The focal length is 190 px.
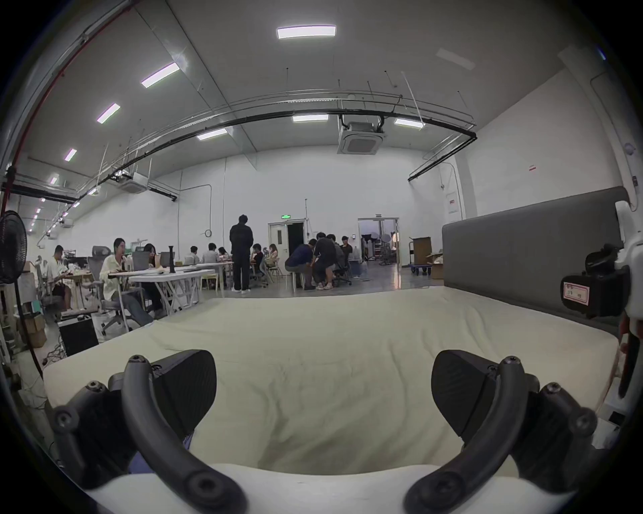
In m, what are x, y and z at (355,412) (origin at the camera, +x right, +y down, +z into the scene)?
(0.068, 0.317, 0.301)

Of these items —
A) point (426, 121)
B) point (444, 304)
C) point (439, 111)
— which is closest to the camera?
point (444, 304)

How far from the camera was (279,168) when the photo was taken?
23.438 ft

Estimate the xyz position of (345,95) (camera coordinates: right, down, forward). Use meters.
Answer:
(0.644, -4.507, 4.031)

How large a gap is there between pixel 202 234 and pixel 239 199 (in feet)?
7.14

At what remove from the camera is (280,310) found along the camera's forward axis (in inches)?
43.23

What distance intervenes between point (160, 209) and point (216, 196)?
3.41m

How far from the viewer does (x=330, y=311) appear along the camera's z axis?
3.422 feet

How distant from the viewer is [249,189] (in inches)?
279.91

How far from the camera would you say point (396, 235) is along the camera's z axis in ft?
23.91

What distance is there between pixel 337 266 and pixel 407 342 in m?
3.77

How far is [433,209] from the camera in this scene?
721.2 cm

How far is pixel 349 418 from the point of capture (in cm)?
28.8

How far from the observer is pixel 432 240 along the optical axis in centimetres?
724.4

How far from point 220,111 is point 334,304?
20.315 feet

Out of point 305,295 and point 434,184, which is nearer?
point 305,295

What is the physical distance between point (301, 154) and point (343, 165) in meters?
1.82

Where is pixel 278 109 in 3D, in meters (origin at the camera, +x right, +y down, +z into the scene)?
(-1.313, -4.479, 4.552)

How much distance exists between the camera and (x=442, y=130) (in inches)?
207.48

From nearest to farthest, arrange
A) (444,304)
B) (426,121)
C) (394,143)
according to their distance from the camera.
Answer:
1. (444,304)
2. (426,121)
3. (394,143)

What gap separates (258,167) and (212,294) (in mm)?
5562

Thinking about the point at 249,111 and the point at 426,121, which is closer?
the point at 426,121

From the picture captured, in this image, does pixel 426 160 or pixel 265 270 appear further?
pixel 426 160
